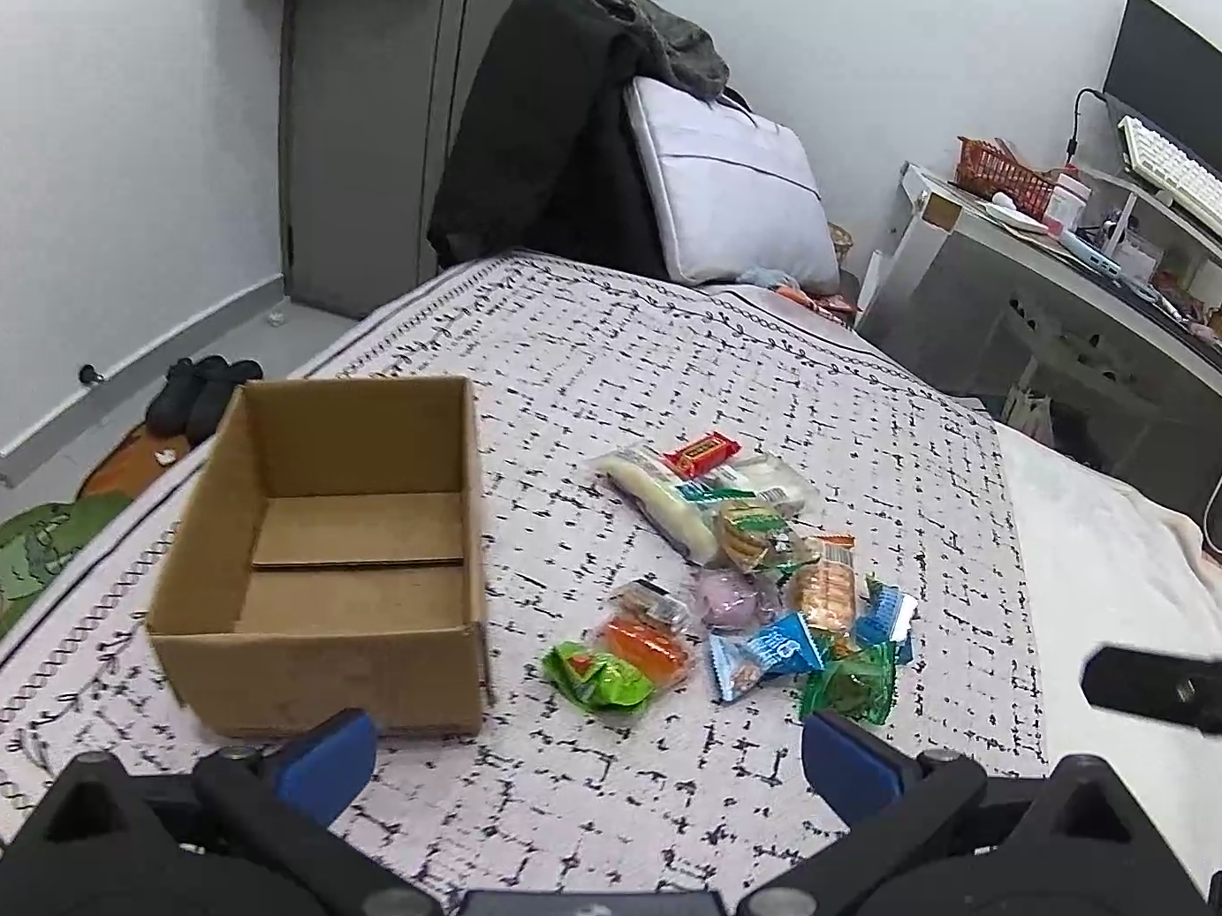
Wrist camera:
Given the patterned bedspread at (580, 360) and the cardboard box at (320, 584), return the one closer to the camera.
The cardboard box
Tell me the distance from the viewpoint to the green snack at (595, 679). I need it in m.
0.343 m
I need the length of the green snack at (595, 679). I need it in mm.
60 mm
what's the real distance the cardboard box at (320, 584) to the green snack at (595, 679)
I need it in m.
0.181 m
